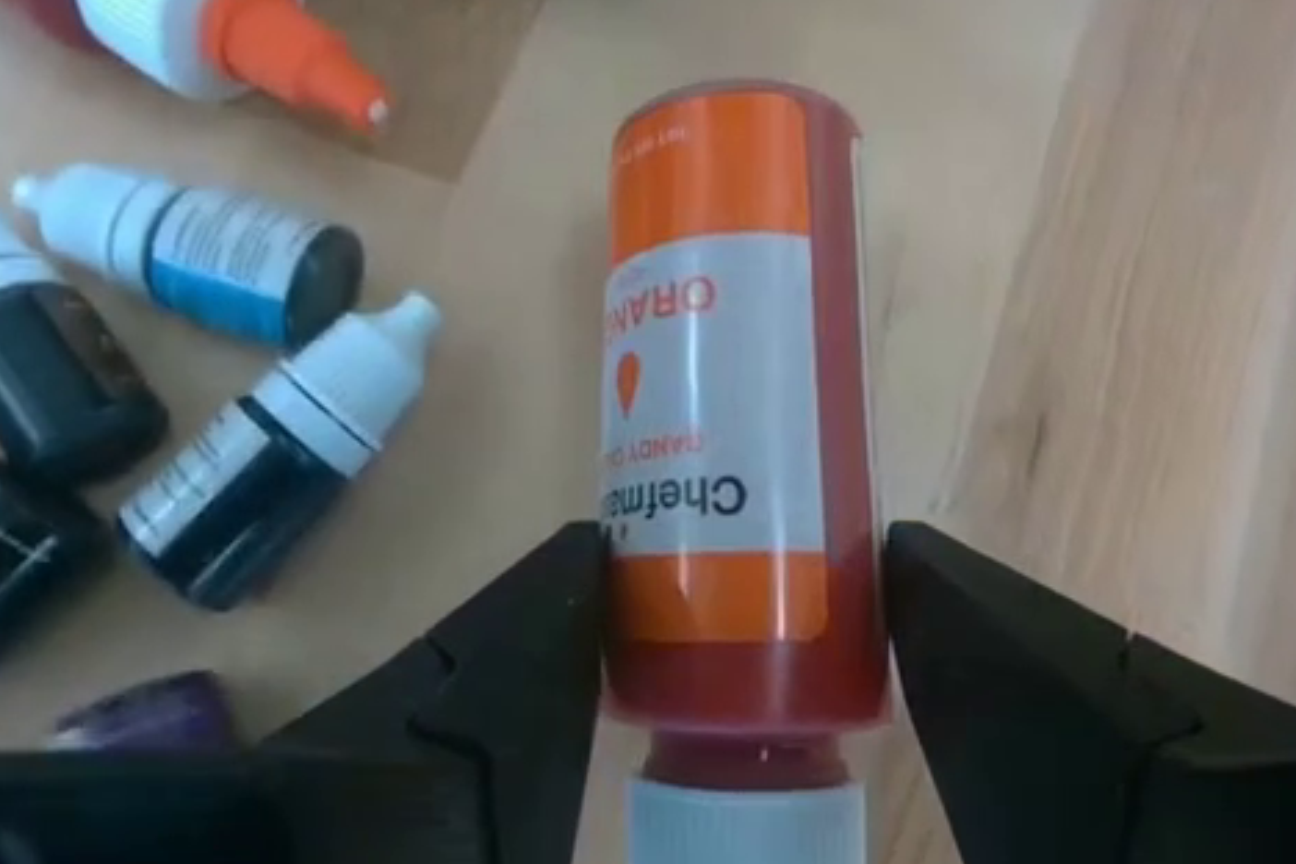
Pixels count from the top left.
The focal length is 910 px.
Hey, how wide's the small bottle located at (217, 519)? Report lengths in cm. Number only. 1.6
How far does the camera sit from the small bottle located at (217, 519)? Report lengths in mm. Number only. 110
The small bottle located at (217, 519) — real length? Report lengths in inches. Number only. 1.9
